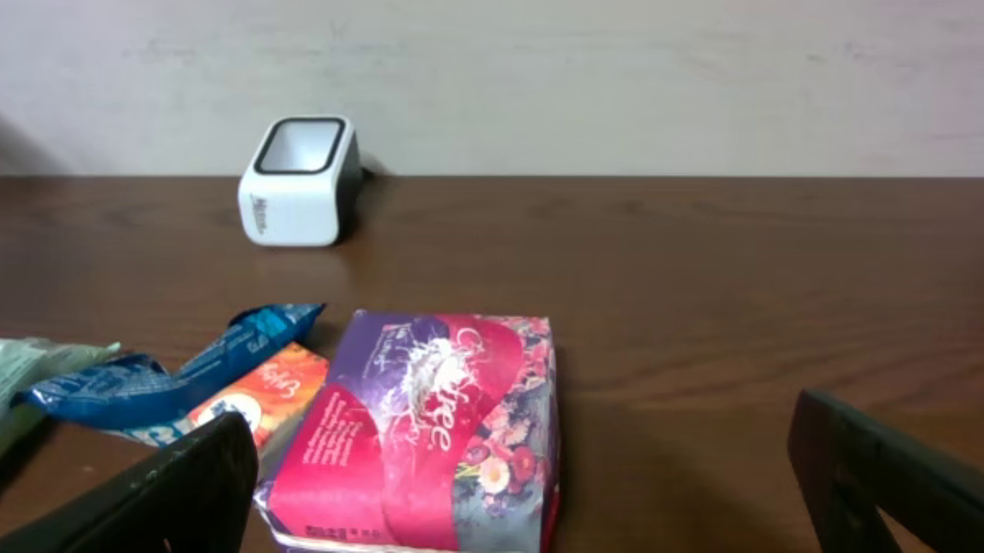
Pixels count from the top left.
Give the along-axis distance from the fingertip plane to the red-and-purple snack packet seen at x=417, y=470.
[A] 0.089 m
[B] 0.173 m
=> [A] 0.089 m
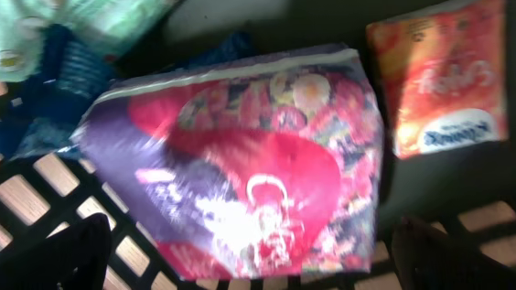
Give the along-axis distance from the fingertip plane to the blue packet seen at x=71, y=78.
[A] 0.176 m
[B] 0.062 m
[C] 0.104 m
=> [B] 0.062 m
